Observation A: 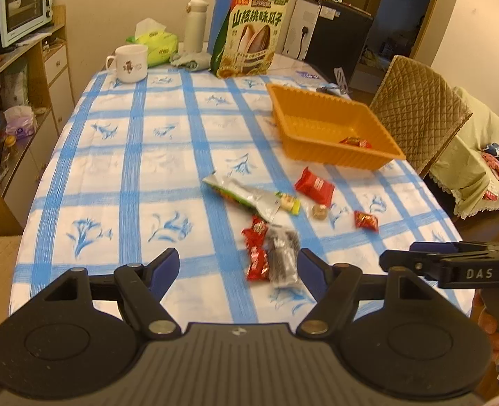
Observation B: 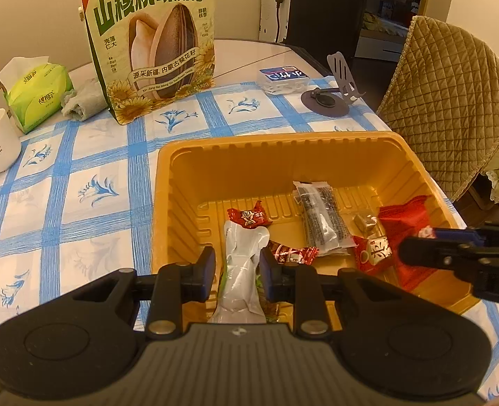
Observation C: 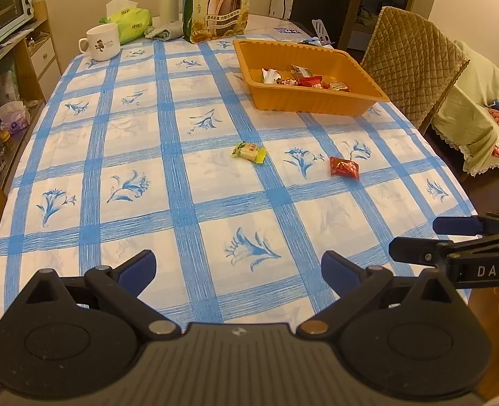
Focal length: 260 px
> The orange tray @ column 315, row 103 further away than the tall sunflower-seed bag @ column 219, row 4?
no
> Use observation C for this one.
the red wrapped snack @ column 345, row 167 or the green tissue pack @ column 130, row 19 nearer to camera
the red wrapped snack
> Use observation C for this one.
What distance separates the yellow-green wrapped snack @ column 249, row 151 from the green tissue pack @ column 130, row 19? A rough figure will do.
roughly 23 in
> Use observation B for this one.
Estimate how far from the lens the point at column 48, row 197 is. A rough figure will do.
roughly 10 in
